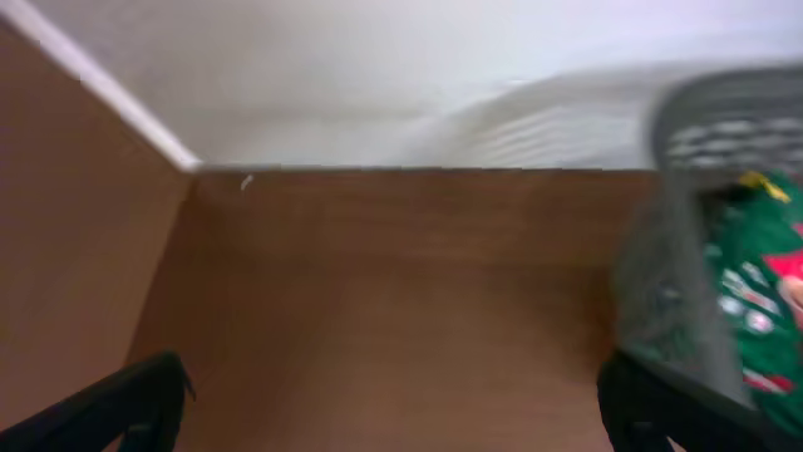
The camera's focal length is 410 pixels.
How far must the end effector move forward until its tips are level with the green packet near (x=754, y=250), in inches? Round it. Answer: About 10 inches, forward only.
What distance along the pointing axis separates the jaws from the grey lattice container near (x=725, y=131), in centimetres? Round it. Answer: 27 centimetres forward.
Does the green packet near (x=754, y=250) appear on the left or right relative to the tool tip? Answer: Right for the green packet near (x=754, y=250).
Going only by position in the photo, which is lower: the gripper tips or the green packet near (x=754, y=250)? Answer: In the photo, the gripper tips appear lower than the green packet near (x=754, y=250).
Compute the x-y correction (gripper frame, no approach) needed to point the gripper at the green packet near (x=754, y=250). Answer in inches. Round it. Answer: The gripper should go 13 inches right and 4 inches down.
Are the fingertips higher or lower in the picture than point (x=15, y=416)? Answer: In the picture, the fingertips appear higher than point (x=15, y=416).
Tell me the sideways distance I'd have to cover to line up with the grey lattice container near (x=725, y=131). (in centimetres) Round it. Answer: 27 centimetres right, roughly.
